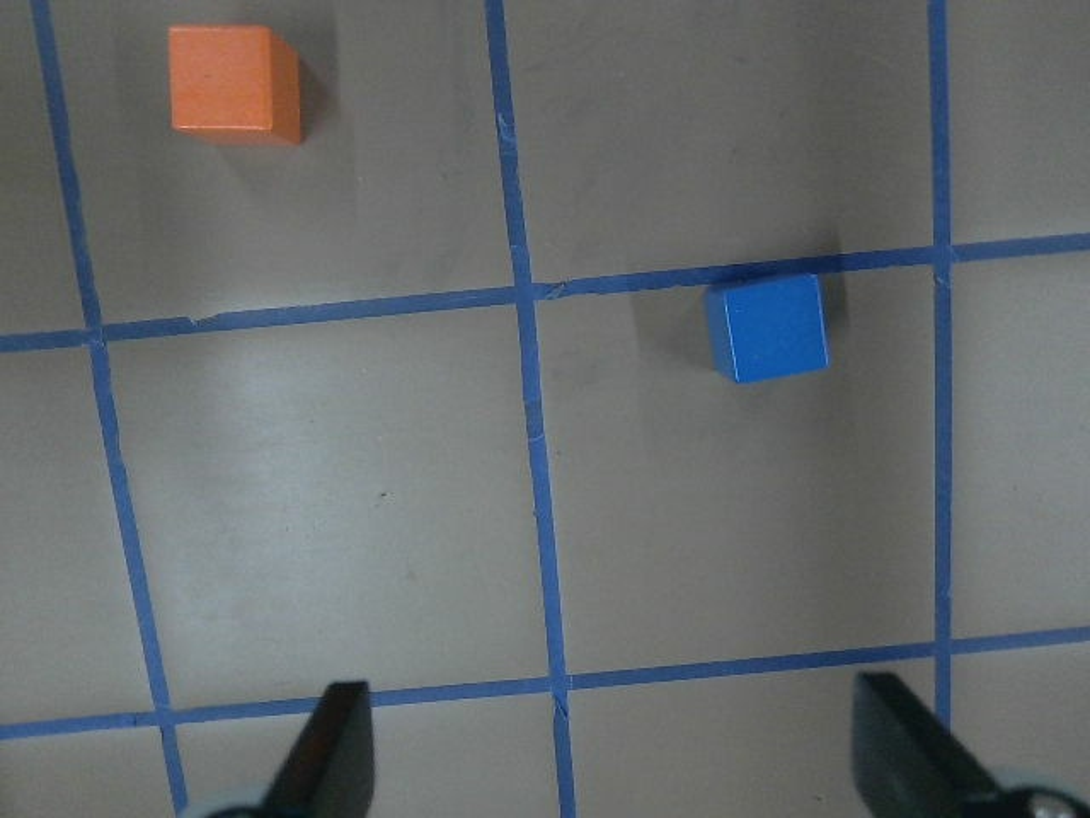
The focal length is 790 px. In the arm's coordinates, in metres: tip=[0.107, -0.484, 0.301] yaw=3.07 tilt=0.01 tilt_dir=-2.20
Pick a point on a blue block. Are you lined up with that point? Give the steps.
Blue block: at (767, 324)
Going straight down, the gripper lands at: (567, 454)
Gap right in the picture ≈ 0.101 m
Gap up in the picture ≈ 0.074 m
Picture right, in the arm's axes = (cos(yaw), sin(yaw)) = (cos(3.07), sin(3.07)) = (-0.997, 0.072)
Picture up, in the arm's axes = (-sin(yaw), cos(yaw)) = (-0.072, -0.997)
Move = gap right × picture right + gap up × picture up = 0.101 × (-0.997, 0.072) + 0.074 × (-0.072, -0.997) = (-0.106, -0.067) m
Target = tip + move = (0.107, -0.484) + (-0.106, -0.067) = (0.001, -0.551) m
Length of the move = √((-0.106)² + (-0.067)²) = 0.125 m
Lined up (within 0.02 m)? 0.125 ≥ 0.02, so no
